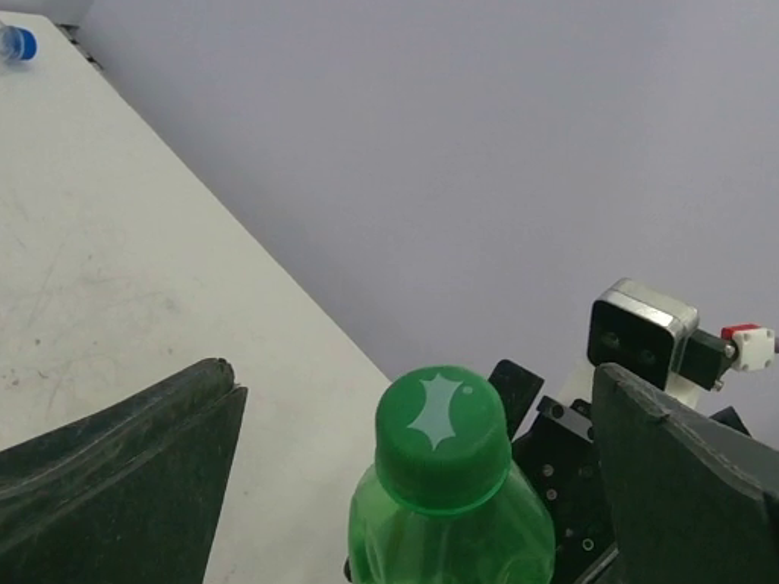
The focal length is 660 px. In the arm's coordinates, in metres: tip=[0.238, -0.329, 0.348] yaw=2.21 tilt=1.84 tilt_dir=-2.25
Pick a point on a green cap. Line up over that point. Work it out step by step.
Green cap: at (444, 457)
Where the gripper would land: (403, 381)
Error right in the picture ≈ 0.011 m
Error up in the picture ≈ -0.017 m
Picture right, in the arm's axes = (cos(yaw), sin(yaw)) = (cos(2.21), sin(2.21)) = (-0.597, 0.803)
Picture up, in the arm's axes = (-sin(yaw), cos(yaw)) = (-0.803, -0.597)
Move = error right × picture right + error up × picture up = 0.011 × (-0.597, 0.803) + (-0.017) × (-0.803, -0.597) = (0.007, 0.019) m
Target = tip + move = (0.238, -0.329) + (0.007, 0.019) = (0.245, -0.310) m
Length of the move = √(0.007² + 0.019²) = 0.02025 m
Lined up before the move (within 0.02 m)? 0.02025 ≥ 0.02, so no
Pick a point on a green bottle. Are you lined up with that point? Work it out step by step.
Green bottle: at (448, 518)
Where the gripper would land: (403, 381)
Error right in the picture ≈ 0.028 m
Error up in the picture ≈ -0.013 m
Picture right, in the arm's axes = (cos(yaw), sin(yaw)) = (cos(2.21), sin(2.21)) = (-0.597, 0.803)
Picture up, in the arm's axes = (-sin(yaw), cos(yaw)) = (-0.803, -0.597)
Move = error right × picture right + error up × picture up = 0.028 × (-0.597, 0.803) + (-0.013) × (-0.803, -0.597) = (-0.006, 0.030) m
Target = tip + move = (0.238, -0.329) + (-0.006, 0.030) = (0.232, -0.299) m
Length of the move = √((-0.006)² + 0.030²) = 0.031 m
Lined up (within 0.02 m)? 0.031 ≥ 0.02, so no
